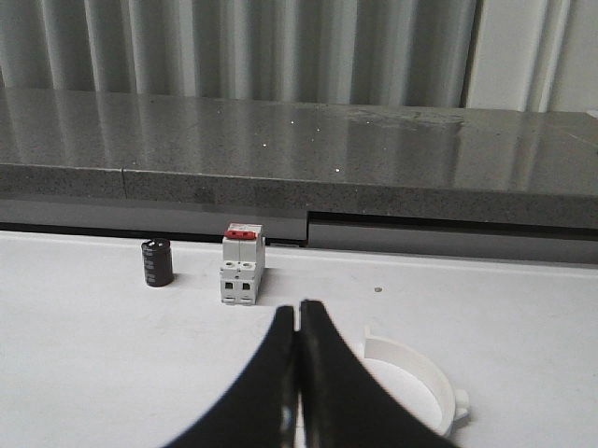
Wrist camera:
How long is the small dark cylinder, as best you can tell? Measure in centimetres. Round it. Answer: approx. 5 cm
What's the depth of the small dark cylinder in this frame? Measure in centimetres. Round it. Answer: approx. 49 cm
How far should the jaws open to grab the small dark cylinder? Measure in centimetres. Round it. Answer: approx. 3 cm
